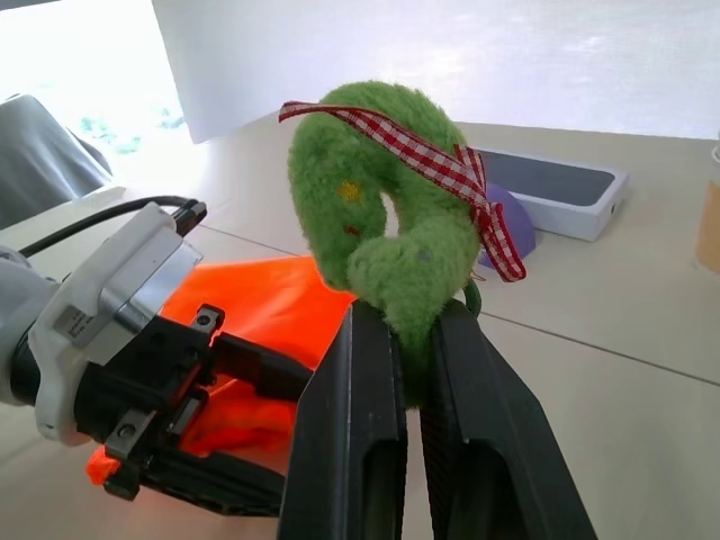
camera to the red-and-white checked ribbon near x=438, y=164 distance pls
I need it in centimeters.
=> Roughly 9.0 cm.
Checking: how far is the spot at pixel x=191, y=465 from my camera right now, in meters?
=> It's roughly 0.170 m from the lens.
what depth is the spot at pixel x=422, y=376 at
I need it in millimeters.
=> Estimated at 77 mm.
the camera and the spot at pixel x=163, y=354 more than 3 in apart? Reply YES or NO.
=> YES
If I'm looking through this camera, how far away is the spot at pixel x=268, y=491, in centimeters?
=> I'd estimate 16.4 cm.
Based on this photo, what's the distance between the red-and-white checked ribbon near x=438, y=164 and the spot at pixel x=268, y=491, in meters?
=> It comes to 0.136 m.
